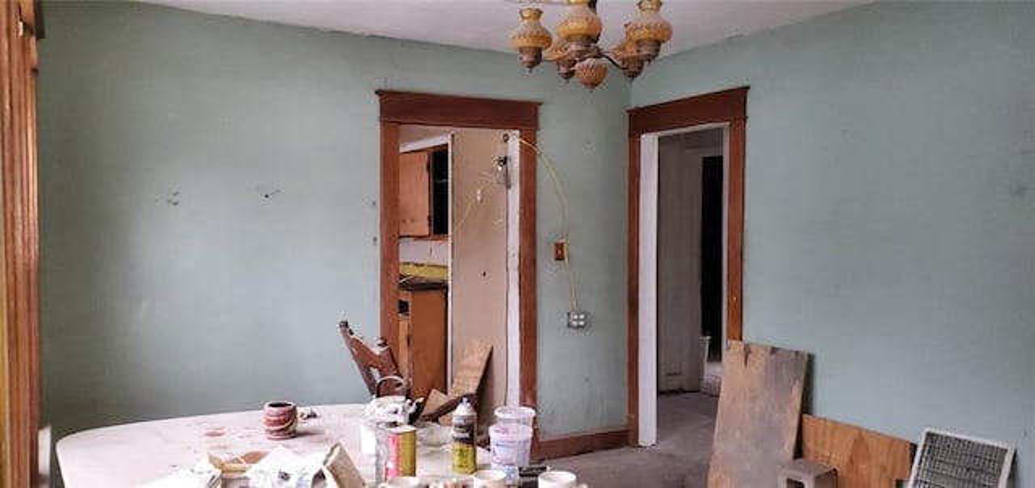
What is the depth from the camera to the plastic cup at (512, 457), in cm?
195.3
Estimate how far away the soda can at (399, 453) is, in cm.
190.8
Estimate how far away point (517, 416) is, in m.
2.05
